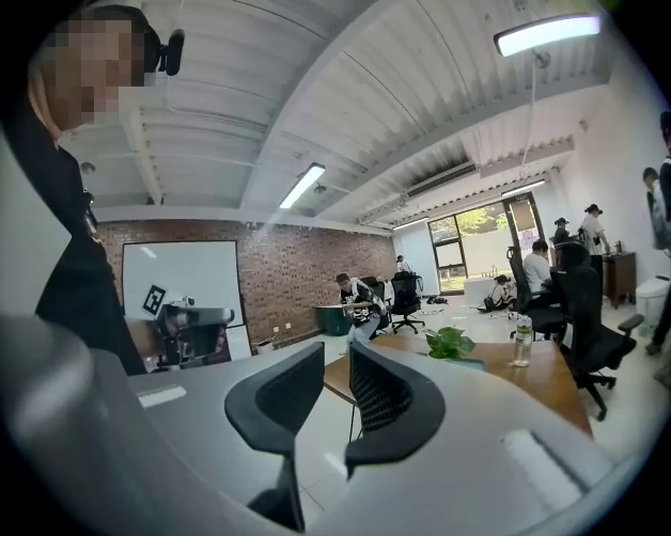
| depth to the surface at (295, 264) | 3.32m |
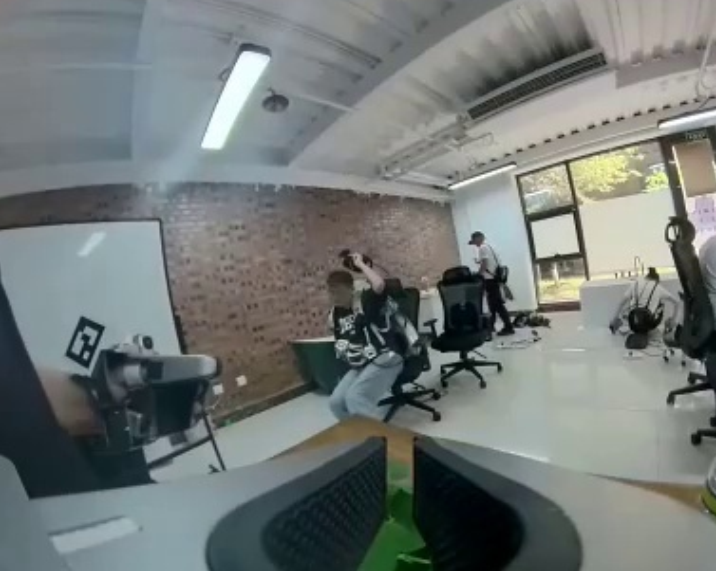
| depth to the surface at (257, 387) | 2.91m |
